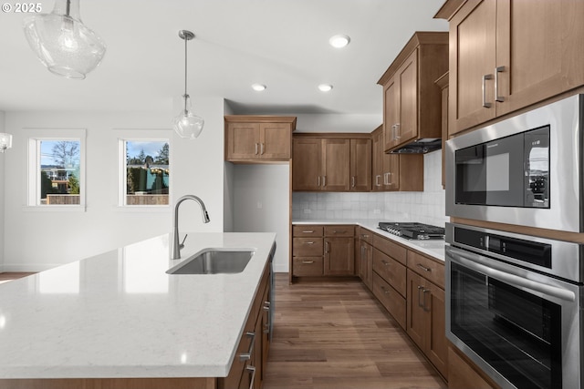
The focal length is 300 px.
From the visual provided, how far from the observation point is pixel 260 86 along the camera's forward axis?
11.8 ft

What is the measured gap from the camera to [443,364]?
1891mm

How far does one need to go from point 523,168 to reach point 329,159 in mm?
3549

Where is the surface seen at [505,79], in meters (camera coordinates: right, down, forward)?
(0.84, -0.45, 1.16)

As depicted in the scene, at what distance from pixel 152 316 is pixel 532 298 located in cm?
127

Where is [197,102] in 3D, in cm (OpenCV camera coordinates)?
(-129, -126, 402)

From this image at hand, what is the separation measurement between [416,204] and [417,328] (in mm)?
1798

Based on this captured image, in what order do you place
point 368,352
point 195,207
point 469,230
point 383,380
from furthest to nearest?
1. point 195,207
2. point 368,352
3. point 383,380
4. point 469,230

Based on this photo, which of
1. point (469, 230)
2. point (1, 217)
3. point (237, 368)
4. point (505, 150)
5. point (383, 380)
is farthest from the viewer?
point (1, 217)

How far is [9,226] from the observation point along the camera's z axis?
4863 millimetres

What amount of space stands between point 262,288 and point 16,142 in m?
5.58

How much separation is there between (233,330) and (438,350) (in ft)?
5.72

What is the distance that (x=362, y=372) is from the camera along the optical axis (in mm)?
2125

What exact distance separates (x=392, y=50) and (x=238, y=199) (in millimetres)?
3106

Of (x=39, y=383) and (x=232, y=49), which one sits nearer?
(x=39, y=383)

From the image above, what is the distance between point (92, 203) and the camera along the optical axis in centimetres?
486

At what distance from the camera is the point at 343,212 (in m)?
4.87

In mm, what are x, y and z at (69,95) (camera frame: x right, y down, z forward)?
(-3067, -1373, 4074)

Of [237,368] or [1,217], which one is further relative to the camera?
[1,217]

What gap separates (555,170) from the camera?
0.92 m

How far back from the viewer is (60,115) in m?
4.84

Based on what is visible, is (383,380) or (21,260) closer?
(383,380)

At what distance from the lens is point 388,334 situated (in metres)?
2.68
